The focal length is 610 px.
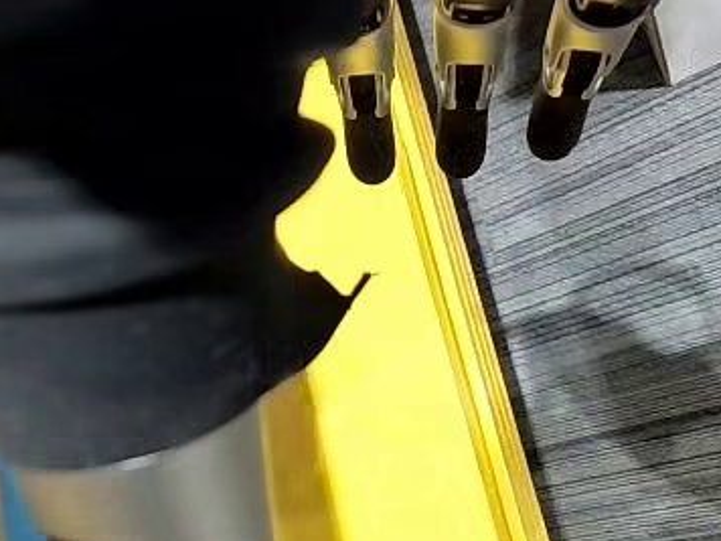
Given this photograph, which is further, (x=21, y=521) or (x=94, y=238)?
(x=21, y=521)

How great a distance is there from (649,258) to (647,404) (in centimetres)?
12.9

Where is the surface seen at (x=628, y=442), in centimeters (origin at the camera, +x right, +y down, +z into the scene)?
(23.9, 15.4, 52.4)

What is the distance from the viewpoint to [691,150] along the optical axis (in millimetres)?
503

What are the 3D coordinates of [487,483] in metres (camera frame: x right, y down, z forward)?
(0.084, 0.142, 0.399)

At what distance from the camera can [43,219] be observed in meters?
0.049

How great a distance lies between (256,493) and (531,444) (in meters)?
0.549

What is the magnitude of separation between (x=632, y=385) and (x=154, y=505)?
53.6 centimetres

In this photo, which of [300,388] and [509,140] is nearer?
[300,388]

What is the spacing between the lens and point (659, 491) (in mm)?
508

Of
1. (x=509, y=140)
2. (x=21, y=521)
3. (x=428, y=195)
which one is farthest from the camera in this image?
(x=21, y=521)

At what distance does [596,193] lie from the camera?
547mm

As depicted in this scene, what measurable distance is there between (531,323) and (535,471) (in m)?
0.141

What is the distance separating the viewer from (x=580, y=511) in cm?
54.5

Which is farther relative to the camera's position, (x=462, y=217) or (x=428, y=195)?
(x=462, y=217)

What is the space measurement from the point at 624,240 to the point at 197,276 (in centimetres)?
53.9

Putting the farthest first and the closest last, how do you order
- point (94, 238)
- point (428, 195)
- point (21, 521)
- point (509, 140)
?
point (21, 521), point (509, 140), point (428, 195), point (94, 238)

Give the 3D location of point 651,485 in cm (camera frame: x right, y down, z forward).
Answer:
(25.4, 18.8, 51.1)

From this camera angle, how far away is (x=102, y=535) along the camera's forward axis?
0.065 m

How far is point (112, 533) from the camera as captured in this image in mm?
65

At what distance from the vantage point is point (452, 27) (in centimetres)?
11.7

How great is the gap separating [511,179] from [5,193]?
0.579m

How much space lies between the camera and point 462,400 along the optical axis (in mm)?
411
